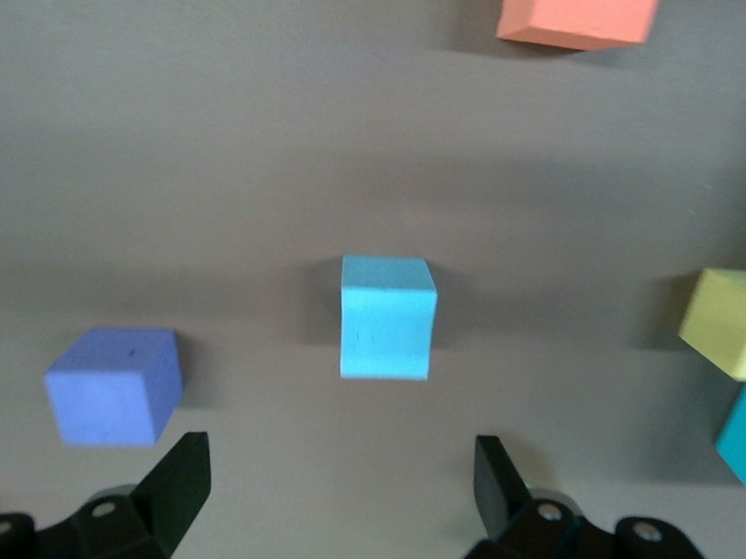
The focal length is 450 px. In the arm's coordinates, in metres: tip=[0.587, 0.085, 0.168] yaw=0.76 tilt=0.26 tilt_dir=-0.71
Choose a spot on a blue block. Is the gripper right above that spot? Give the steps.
Blue block: pixel (114, 384)
Spot straight below the gripper: (350, 306)
Error right in the image ≈ -0.156 m
Error up in the image ≈ -0.052 m
Image right, in the arm's axes = (cos(yaw), sin(yaw)) = (cos(0.76), sin(0.76)) = (0.725, 0.689)
Image up, in the arm's axes = (-sin(yaw), cos(yaw)) = (-0.689, 0.725)
Move = error right × image right + error up × image up = -0.156 × (0.725, 0.689) + (-0.052) × (-0.689, 0.725) = (-0.077, -0.145) m
New position = tip + move = (0.587, 0.085) + (-0.077, -0.145) = (0.510, -0.060) m
Distance to move = √((-0.077)² + (-0.145)²) = 0.164 m
Lined up (within 0.02 m)? 0.164 ≥ 0.02, so no
